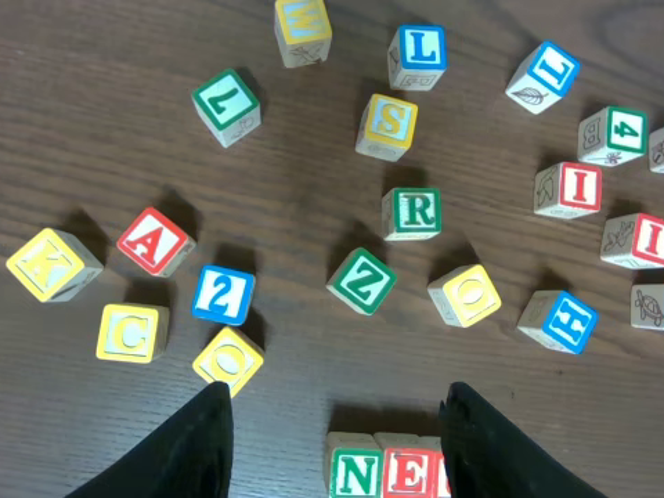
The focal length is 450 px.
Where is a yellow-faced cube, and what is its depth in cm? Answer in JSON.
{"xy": [227, 364], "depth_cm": 25.1}
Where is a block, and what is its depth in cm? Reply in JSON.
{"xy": [56, 267], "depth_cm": 24.3}
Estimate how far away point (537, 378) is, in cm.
30.7
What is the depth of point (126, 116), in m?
0.29
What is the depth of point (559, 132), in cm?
32.7
